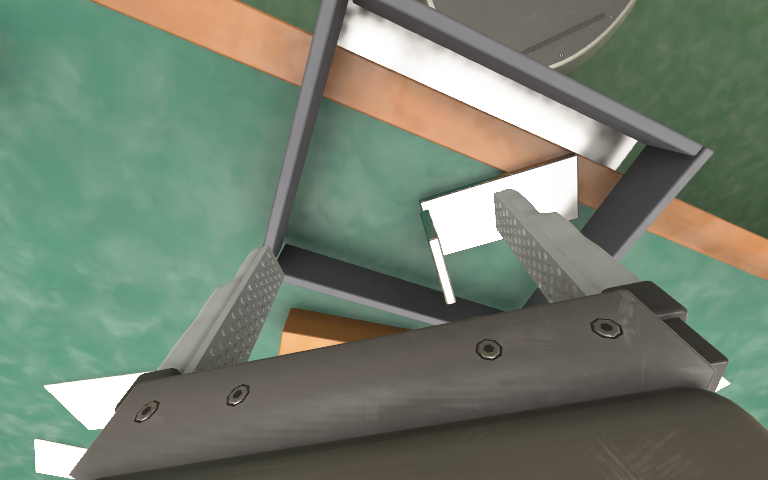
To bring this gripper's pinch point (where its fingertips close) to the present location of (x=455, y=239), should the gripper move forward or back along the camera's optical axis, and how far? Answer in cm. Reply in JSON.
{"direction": "forward", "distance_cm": 12.5}

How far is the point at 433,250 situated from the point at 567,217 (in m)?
0.143

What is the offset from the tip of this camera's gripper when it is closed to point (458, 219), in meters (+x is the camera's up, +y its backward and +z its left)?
(0.016, -0.115, -0.066)

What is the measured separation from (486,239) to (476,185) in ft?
0.176

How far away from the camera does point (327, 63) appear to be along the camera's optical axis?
191 millimetres

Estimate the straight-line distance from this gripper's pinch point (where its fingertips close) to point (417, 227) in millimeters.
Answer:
132

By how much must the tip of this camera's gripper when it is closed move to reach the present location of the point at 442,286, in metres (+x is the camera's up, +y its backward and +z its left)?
(-0.035, -0.070, -0.044)

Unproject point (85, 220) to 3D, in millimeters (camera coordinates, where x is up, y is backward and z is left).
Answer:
(17, -269, 261)

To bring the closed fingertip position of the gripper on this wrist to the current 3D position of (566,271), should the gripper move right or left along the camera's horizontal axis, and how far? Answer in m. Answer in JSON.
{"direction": "right", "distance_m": 0.053}

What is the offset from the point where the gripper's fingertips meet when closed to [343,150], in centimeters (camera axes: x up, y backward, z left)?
(7.0, -9.3, 3.1)

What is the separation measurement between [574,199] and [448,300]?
142 mm

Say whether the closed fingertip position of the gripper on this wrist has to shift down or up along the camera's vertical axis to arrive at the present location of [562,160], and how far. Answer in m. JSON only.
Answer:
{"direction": "up", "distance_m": 0.062}

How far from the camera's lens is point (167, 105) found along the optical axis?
0.746 ft

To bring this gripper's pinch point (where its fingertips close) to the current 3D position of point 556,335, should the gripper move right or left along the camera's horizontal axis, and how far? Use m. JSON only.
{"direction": "right", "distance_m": 0.032}

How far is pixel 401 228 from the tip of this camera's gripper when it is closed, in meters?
0.129

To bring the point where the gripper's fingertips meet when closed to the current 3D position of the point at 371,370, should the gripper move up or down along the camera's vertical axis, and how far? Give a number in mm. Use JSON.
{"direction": "down", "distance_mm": 27}

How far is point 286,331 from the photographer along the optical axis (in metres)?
0.289

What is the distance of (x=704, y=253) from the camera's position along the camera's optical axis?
0.982 ft

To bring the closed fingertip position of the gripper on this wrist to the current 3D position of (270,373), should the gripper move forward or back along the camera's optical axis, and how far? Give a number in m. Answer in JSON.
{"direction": "back", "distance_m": 0.088}

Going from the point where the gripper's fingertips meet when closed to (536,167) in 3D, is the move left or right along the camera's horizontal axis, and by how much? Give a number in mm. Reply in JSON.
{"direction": "right", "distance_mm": 123}
